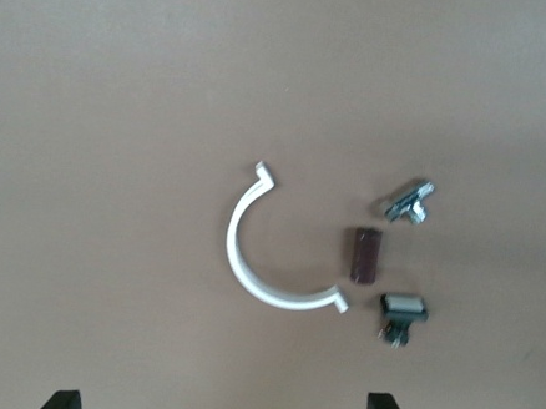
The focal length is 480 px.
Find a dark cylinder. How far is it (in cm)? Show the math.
Position in the image: (368, 237)
Edge pixels: (362, 283), (369, 228)
Apparent size = sqrt((369 - 362)^2 + (283 - 228)^2) = 55 px
Real size: about 6.3 cm
Distance = focal length * real size / apparent size = 480 * 6.3 / 55 = 55.0 cm
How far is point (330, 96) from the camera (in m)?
0.510
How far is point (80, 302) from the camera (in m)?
0.614
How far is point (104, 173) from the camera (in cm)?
55.5
